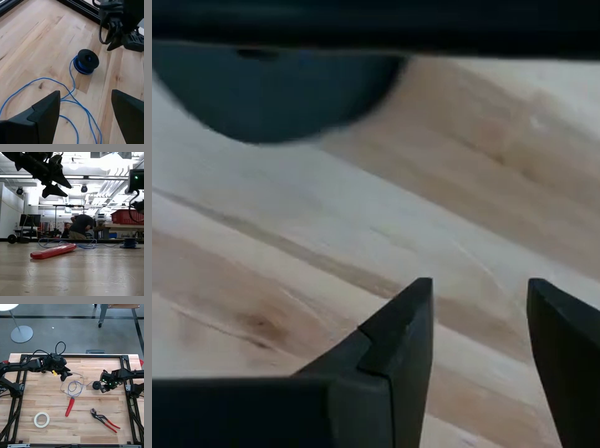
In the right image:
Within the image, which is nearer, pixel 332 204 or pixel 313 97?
pixel 313 97

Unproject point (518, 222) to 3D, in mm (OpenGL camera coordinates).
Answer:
(48, 1, -131)

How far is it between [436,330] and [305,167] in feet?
0.253

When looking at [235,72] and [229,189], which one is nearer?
[235,72]

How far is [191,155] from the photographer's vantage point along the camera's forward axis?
0.509 ft

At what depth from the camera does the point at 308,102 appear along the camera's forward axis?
101 mm

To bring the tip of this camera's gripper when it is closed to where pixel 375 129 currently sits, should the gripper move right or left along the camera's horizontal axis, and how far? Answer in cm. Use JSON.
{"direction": "left", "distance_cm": 2.9}

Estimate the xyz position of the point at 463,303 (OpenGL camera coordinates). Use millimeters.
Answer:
(33, -29, -147)

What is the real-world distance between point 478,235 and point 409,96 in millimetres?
52

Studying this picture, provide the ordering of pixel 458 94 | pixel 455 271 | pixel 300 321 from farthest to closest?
pixel 300 321 → pixel 455 271 → pixel 458 94

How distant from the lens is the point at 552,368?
3.21 inches

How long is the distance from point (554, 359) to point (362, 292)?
87mm

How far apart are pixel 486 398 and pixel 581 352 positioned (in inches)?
4.09

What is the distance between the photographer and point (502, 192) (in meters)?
0.129

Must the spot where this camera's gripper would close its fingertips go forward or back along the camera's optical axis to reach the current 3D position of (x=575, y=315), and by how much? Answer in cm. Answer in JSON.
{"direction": "back", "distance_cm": 3.0}

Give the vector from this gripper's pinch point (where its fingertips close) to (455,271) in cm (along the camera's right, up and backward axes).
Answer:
(-0.1, 0.2, -3.8)

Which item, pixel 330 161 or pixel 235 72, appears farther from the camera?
pixel 330 161

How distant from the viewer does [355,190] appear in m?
0.143

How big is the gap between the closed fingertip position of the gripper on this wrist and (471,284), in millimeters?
38

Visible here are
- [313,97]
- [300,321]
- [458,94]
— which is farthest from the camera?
[300,321]

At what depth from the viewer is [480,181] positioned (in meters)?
0.130

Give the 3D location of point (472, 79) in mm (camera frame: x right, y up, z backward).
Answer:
(30, 44, -120)

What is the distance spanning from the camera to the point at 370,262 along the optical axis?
0.151 meters

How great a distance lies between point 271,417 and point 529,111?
4.40 inches

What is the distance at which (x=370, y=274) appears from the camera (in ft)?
0.502

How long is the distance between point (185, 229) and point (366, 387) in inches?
5.45

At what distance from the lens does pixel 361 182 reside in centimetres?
14.1
